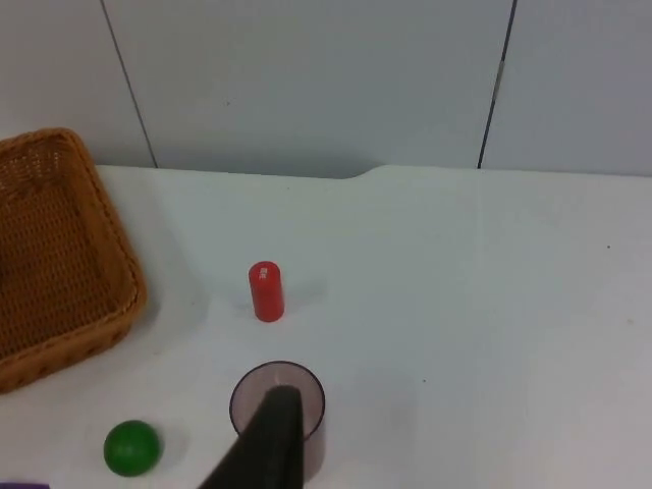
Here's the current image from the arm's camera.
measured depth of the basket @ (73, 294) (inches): 25
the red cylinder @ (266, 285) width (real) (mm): 28
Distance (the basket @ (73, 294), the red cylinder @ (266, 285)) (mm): 207
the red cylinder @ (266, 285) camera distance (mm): 565
